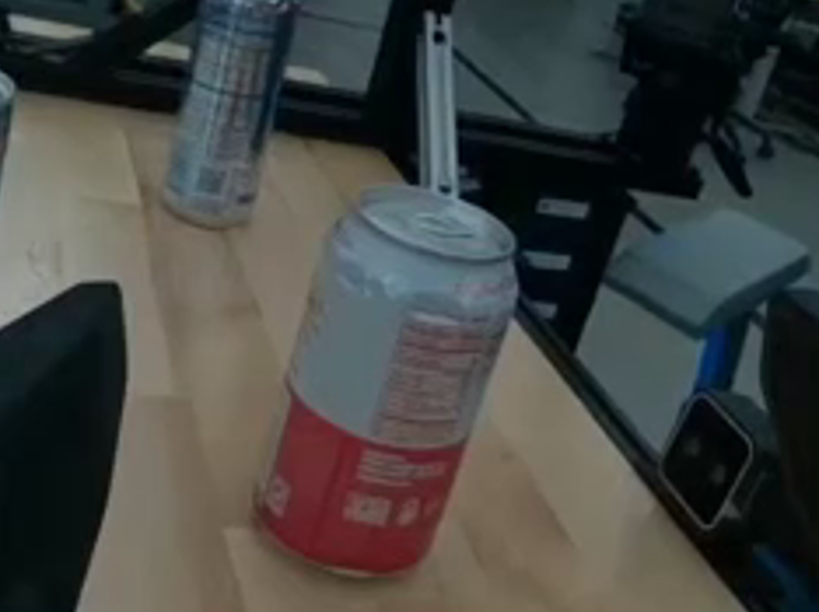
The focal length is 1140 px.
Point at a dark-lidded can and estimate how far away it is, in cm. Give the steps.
Pixel: (246, 19)
Edge pixels: (187, 88), (275, 108)
Size in the image = sqrt((275 - 187)**2 + (108 - 88)**2) = 90 px
True size ~ 4.9 cm
Distance from the camera = focal length * true size / size in the image = 1140 * 4.9 / 90 = 62.1 cm
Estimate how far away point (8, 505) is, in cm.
7.8
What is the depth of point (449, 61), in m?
0.812
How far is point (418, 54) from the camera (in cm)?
81.7
